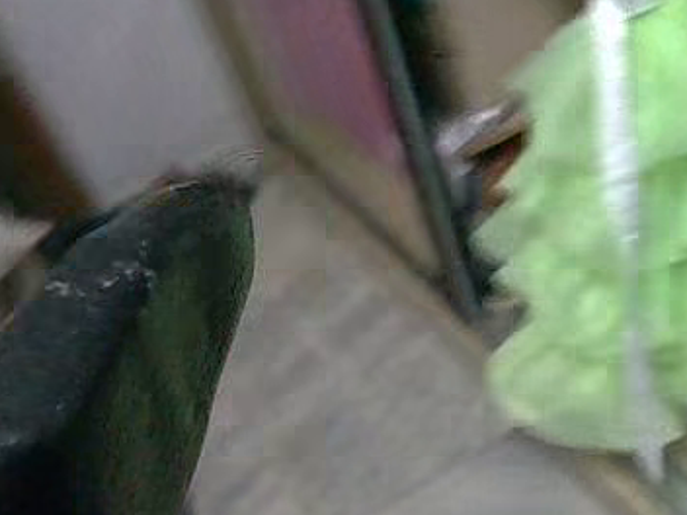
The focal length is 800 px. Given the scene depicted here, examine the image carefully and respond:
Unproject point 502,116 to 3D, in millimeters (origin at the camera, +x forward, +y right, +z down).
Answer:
(958, 196, -174)

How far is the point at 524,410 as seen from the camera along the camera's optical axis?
0.782 meters

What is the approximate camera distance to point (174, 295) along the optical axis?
7.6cm

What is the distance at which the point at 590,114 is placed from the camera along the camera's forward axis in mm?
623

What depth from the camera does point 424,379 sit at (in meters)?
1.103

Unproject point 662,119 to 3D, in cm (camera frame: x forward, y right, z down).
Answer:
(60.4, 25.6, -10.9)

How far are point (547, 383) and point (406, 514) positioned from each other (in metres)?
0.292

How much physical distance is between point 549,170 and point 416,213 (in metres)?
0.373

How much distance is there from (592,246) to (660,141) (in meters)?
0.110

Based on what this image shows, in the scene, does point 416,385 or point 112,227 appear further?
point 416,385

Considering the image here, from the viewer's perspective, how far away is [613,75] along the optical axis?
23.81 inches

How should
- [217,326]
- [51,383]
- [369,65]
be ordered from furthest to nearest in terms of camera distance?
[369,65] > [217,326] > [51,383]

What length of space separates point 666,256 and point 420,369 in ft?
1.670

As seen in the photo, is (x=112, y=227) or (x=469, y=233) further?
(x=469, y=233)

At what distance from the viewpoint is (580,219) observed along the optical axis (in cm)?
66.4

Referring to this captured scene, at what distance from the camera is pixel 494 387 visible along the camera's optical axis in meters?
0.804

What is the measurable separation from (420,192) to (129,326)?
910mm

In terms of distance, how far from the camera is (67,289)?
0.071 m

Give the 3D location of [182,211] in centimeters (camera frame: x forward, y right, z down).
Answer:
(8.7, -1.7, -0.5)

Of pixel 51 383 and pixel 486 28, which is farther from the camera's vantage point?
pixel 486 28

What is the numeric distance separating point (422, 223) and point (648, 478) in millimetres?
409

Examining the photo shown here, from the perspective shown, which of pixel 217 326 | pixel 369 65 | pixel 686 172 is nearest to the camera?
pixel 217 326

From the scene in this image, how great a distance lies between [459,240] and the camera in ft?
3.244
